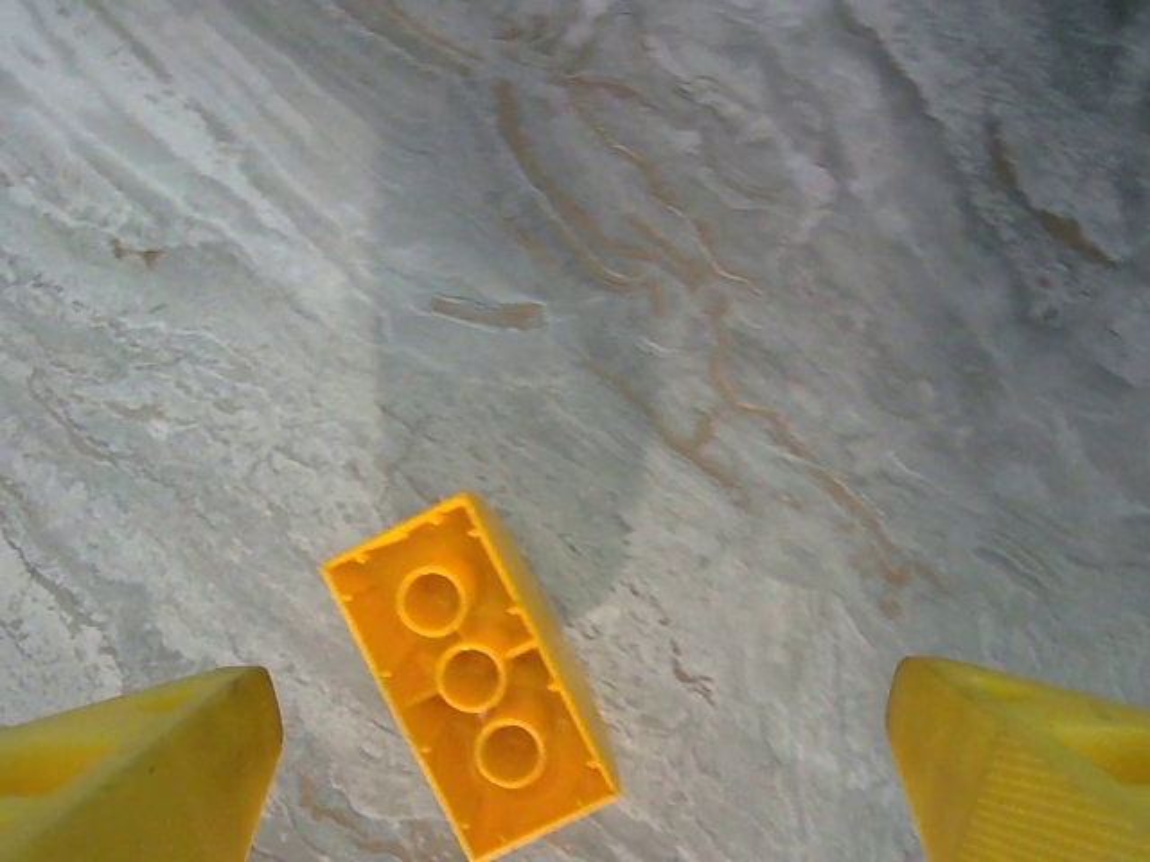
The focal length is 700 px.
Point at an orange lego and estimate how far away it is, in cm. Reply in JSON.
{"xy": [450, 618], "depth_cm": 13.4}
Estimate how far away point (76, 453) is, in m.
0.16
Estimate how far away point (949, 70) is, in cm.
14.7
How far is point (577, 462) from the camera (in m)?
0.15
